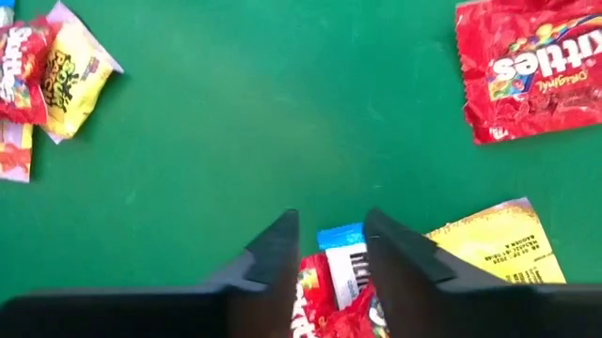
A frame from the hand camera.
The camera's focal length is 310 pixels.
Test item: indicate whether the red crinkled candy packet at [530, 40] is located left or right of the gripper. right
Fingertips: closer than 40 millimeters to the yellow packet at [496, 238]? no
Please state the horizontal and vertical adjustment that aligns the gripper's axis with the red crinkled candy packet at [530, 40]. right: 3.9 inches, up: 2.5 inches
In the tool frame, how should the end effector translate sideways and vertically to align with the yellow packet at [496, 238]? right: 3.4 inches, down: 1.3 inches
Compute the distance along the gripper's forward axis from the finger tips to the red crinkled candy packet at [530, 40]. about 2.6 inches
